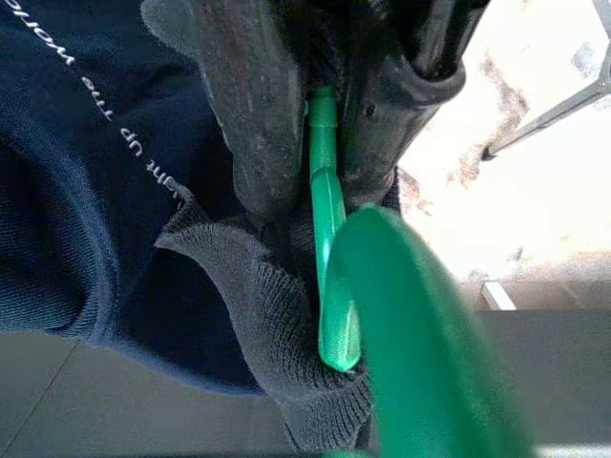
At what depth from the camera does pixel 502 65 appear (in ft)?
2.435

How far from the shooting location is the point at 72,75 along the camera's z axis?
0.639 ft

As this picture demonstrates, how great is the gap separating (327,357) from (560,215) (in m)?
1.037

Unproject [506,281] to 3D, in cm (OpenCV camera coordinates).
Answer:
(53.5, 11.9, 99.3)

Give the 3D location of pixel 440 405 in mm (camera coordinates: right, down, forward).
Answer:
(14, 18, 39)

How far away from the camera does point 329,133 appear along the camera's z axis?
6.9 centimetres

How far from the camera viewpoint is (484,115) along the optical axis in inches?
31.22

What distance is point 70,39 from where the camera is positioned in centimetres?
20.6

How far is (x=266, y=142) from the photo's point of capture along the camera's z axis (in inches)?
2.50

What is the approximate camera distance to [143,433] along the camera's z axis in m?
0.538

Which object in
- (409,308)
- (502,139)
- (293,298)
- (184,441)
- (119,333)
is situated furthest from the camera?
(502,139)

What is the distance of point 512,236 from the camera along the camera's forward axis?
3.052 feet

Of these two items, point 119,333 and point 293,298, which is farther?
point 119,333

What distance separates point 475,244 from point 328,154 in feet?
3.186

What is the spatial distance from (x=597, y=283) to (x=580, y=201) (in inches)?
10.41

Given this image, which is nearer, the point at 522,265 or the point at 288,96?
the point at 288,96

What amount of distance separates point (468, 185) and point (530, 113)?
0.627ft

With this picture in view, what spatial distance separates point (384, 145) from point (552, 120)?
70.4cm

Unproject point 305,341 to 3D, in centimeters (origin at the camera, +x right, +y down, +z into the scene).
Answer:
(0.0, 2.1, 7.7)

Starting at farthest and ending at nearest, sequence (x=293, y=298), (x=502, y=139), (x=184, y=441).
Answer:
(x=502, y=139) → (x=184, y=441) → (x=293, y=298)

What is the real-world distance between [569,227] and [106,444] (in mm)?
1052

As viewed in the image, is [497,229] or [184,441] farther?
[497,229]

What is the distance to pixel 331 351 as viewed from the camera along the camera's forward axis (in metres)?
0.066
